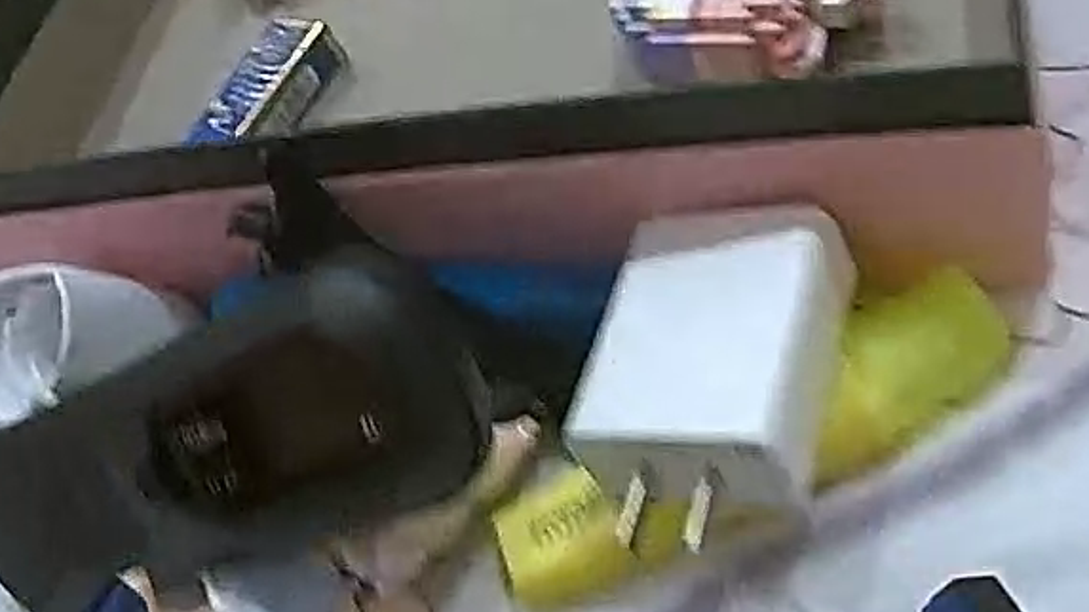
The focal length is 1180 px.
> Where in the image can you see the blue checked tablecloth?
not in the image
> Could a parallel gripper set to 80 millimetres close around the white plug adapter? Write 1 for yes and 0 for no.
1
